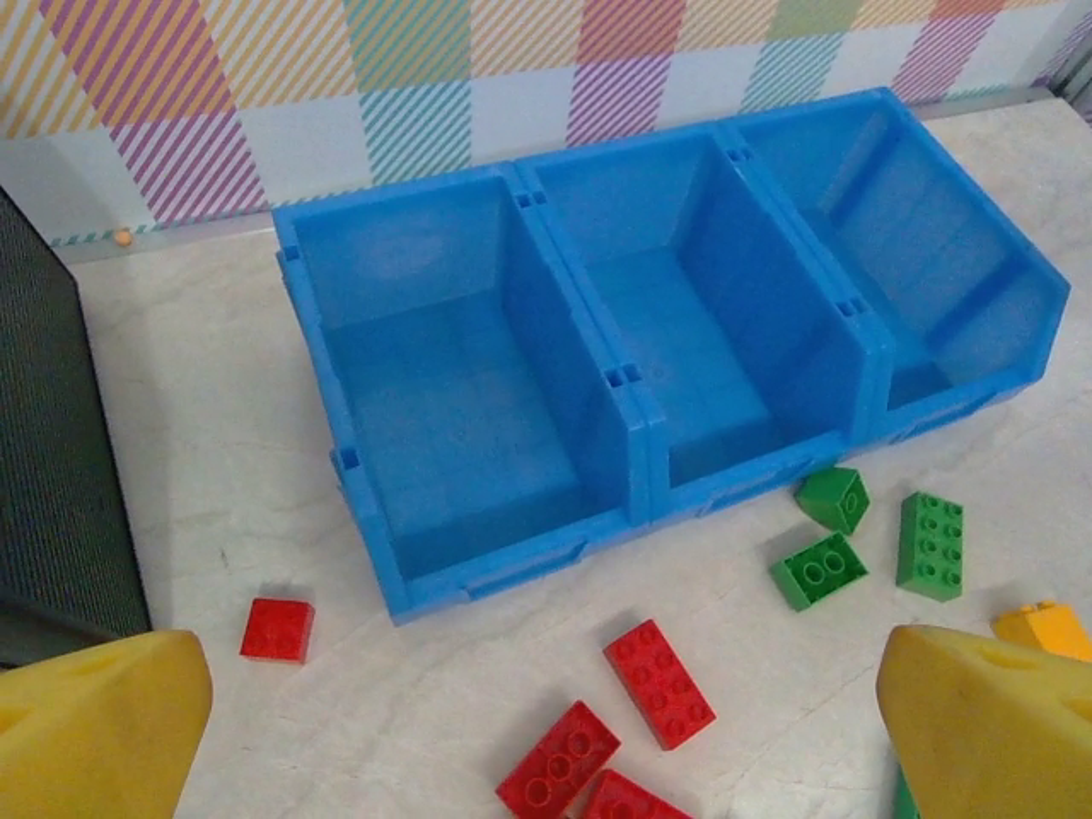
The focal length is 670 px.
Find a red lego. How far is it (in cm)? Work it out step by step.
Location: (661, 690)
Endpoints: (634, 700), (683, 669)
Span in the image = √((683 - 634)² + (700 - 669)²) = 58 px
Actual span ≈ 3.3 cm
Depth = focal length · actual span / span in the image = 670 · 3.3 / 58 = 38.1 cm
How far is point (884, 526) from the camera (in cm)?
45.4
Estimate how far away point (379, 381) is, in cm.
47.0
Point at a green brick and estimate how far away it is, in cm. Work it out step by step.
Location: (831, 495)
Endpoints: (807, 479), (864, 512)
Span in the image = √((864 - 807)² + (512 - 479)²) = 66 px
Actual span ≈ 4.2 cm
Depth = focal length · actual span / span in the image = 670 · 4.2 / 66 = 42.6 cm
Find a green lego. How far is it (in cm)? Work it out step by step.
Location: (930, 541)
Endpoints: (928, 596), (931, 495)
Span in the image = √((931 - 928)² + (596 - 495)²) = 101 px
Actual span ≈ 6.7 cm
Depth = focal length · actual span / span in the image = 670 · 6.7 / 101 = 44.4 cm
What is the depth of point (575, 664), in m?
0.394
